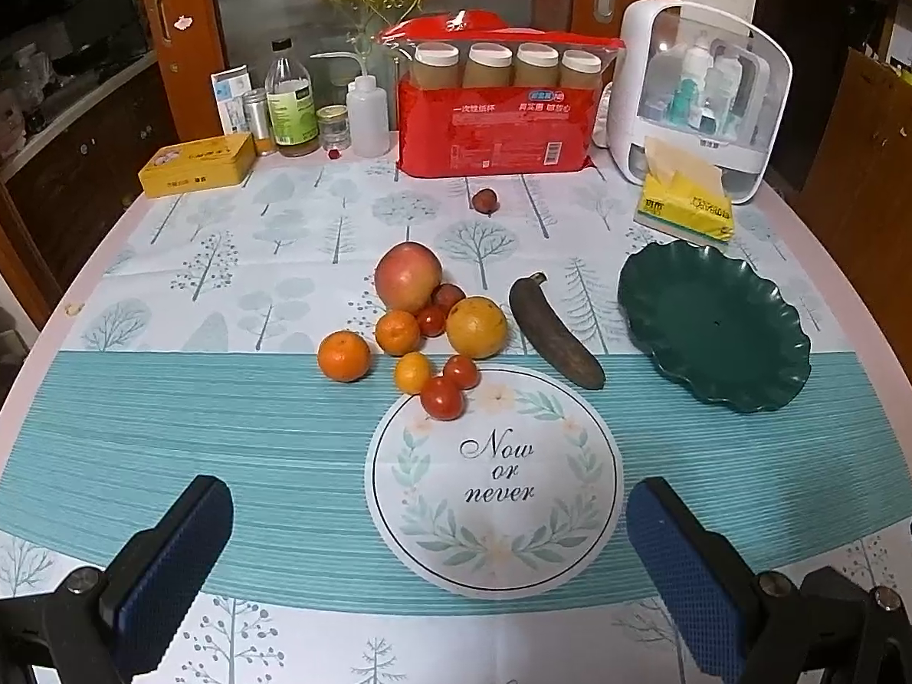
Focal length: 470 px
Report the depth value at the big orange at (343, 355). (in centimeters)
~39.4 centimeters
For my lab report, what is the width of the big orange at (343, 355) (centimeters)?
~4.5 centimeters
Can you see whether the green plate or the small reddish fruit at (441, 400) is farther from the camera?
the green plate
How far back from the lens is the banana (centimeters)?
~42.5 centimeters
The green plate at (714, 327) and the banana at (535, 317): distance (centimeters)?
~21.2 centimeters
